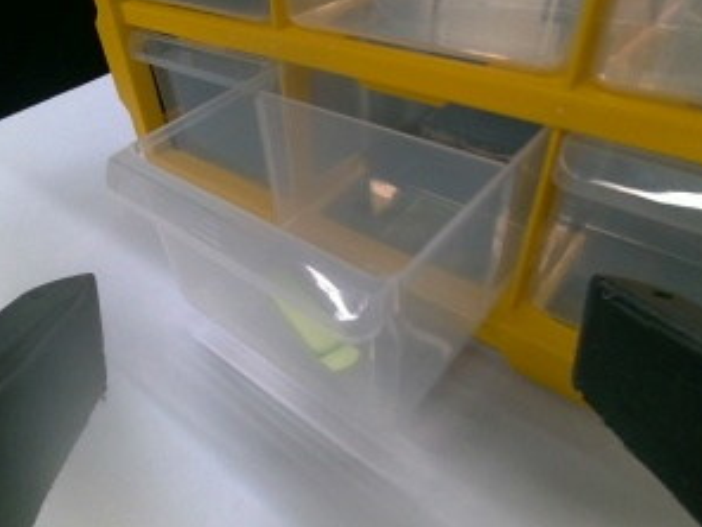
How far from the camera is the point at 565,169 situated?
0.17m

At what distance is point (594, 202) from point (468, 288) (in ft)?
0.17

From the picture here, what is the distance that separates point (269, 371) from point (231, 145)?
0.10 m

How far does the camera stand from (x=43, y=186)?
349 millimetres

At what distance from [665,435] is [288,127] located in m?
0.18

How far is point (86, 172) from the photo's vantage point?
14.25 inches

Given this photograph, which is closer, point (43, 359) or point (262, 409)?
point (43, 359)

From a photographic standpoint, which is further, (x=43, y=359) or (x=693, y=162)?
(x=693, y=162)

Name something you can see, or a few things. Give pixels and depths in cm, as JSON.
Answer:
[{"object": "drawer", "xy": [264, 231], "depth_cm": 13.9}]

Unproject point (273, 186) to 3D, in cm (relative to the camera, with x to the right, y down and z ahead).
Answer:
(-3.8, -3.7, 24.7)

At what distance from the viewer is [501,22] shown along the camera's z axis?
167mm

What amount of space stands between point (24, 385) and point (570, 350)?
19.1 cm

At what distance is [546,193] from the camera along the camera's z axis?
186 mm

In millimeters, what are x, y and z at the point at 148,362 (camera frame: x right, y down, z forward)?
(-95, 46, 232)

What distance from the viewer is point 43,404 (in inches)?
2.68

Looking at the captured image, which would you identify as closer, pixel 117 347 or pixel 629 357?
pixel 629 357

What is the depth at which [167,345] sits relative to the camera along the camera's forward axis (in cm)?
23.9

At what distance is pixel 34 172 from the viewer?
36.5cm
